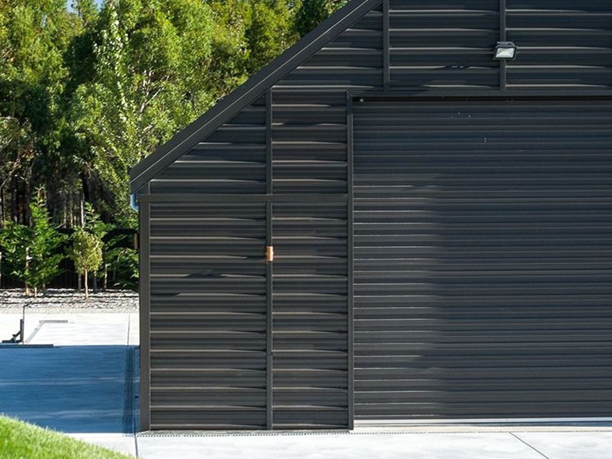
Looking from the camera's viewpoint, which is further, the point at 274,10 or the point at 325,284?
the point at 274,10

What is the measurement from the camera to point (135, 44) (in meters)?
34.4

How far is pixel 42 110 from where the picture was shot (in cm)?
3696

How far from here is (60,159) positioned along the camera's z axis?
1551 inches

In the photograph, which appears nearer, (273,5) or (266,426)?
(266,426)

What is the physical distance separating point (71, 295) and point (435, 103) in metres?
22.5

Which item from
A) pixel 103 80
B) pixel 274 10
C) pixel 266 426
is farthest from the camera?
pixel 274 10

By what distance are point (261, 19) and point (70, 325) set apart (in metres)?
19.8

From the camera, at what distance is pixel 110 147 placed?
33730 mm

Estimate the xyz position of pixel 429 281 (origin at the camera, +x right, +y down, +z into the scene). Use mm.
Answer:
(1527, 654, 13717)

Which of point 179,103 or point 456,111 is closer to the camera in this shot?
point 456,111

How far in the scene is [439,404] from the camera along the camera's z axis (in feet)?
44.9

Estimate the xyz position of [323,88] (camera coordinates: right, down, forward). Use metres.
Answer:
(0.20, -1.74, 13.44)

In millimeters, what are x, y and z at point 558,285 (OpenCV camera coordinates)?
(3168, 710, 13936)

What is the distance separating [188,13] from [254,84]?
23825 mm

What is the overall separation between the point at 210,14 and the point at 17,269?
12.0 meters

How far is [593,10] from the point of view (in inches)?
545

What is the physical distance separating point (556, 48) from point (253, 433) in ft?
20.0

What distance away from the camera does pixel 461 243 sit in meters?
13.8

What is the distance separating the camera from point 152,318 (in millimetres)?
12977

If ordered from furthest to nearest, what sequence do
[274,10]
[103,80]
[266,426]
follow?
[274,10]
[103,80]
[266,426]

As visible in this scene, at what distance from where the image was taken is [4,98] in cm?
3786

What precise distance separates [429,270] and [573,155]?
2.36 metres
